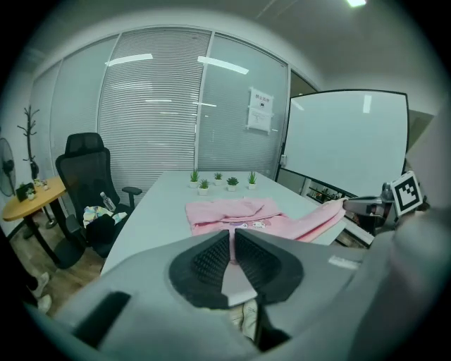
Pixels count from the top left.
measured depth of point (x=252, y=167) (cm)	132.2
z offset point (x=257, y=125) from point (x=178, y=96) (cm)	34.5
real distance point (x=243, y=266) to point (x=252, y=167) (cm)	128.4
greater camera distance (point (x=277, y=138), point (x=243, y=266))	point (x=277, y=138)
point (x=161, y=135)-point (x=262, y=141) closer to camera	point (x=161, y=135)
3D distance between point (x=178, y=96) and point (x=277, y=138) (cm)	125.2
